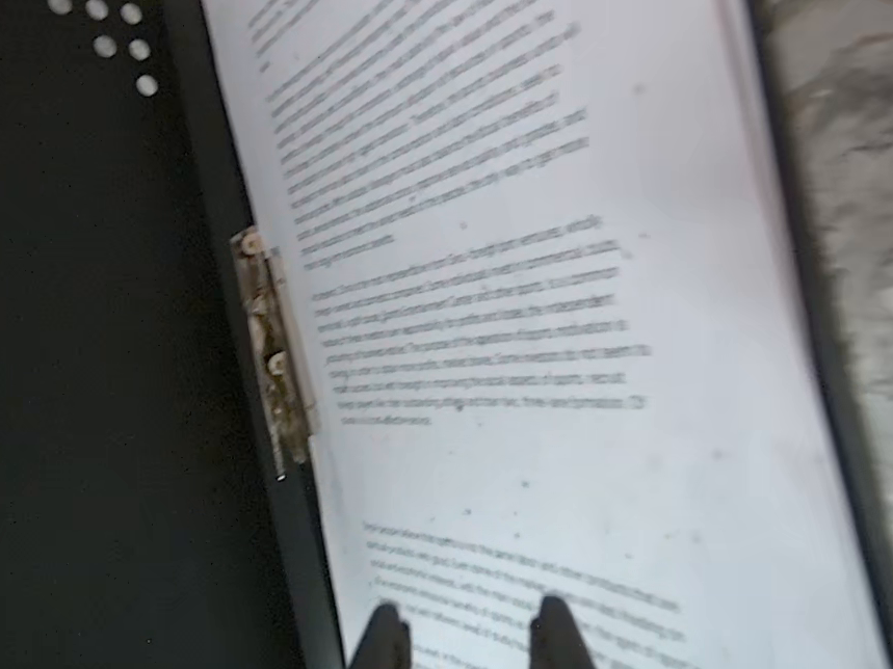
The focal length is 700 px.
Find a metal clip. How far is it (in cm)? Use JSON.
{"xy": [287, 413], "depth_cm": 28.8}
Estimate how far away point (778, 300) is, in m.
0.13
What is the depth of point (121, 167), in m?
0.28
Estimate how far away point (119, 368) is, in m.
0.27
